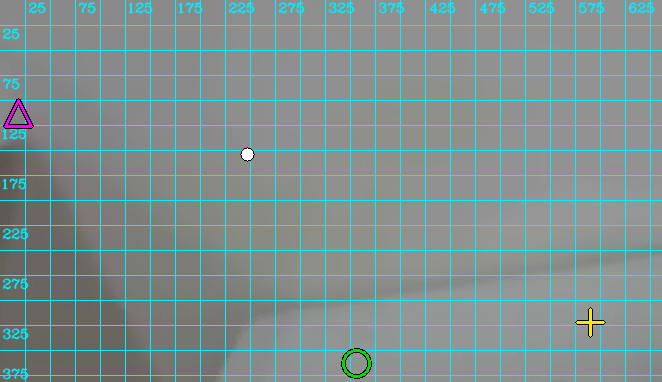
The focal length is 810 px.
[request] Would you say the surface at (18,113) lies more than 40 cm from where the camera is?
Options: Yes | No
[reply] Yes
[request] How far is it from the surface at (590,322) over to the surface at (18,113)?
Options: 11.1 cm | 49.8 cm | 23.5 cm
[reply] 49.8 cm
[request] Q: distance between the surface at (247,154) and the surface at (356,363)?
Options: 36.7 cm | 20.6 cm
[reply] 20.6 cm
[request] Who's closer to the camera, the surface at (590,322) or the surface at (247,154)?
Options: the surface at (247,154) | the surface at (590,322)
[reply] the surface at (590,322)
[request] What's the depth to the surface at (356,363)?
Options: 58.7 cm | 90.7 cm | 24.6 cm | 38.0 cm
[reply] 58.7 cm
